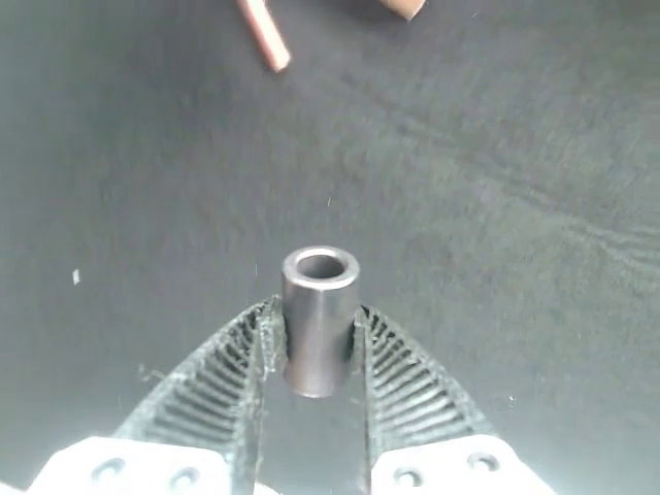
The estimated length of the upright grey sleeve @ (321, 299) is 4.2 cm.
Measured across, the upright grey sleeve @ (321, 299) comes to 1.8 cm.
In this image, the depth of the upright grey sleeve @ (321, 299) is roughly 11.5 cm.
